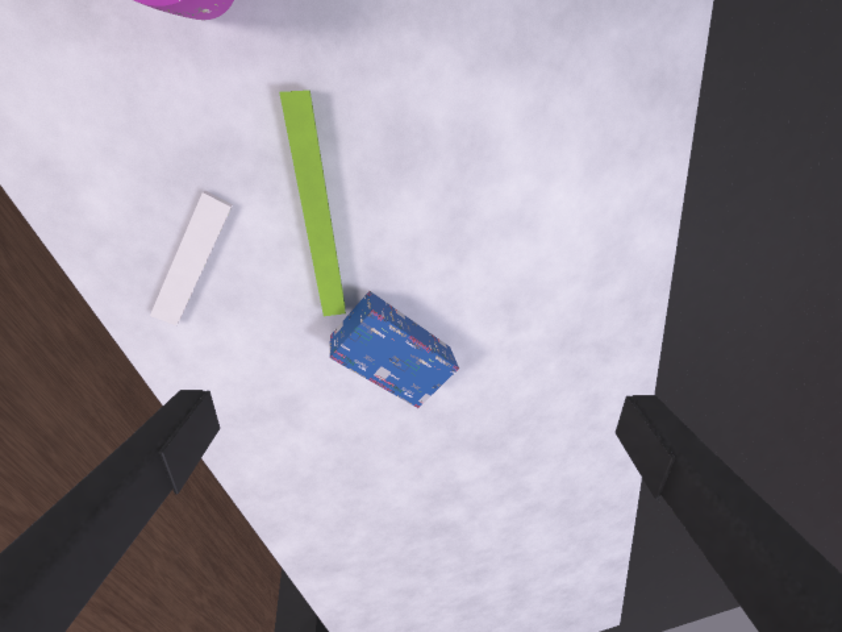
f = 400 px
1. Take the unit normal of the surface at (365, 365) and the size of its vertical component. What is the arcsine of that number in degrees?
90
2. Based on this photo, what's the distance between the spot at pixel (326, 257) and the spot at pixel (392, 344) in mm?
104
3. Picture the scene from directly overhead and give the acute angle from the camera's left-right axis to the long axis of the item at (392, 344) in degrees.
42
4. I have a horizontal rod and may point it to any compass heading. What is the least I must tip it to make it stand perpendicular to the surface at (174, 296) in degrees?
90
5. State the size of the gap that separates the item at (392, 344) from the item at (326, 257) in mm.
8
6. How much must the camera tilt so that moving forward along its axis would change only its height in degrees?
31
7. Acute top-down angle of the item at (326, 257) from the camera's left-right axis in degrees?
87
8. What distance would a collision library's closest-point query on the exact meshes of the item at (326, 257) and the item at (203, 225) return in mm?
59
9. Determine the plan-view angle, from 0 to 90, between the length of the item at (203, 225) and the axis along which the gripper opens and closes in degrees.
57
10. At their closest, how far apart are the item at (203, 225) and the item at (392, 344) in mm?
134
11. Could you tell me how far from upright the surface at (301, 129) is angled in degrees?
90
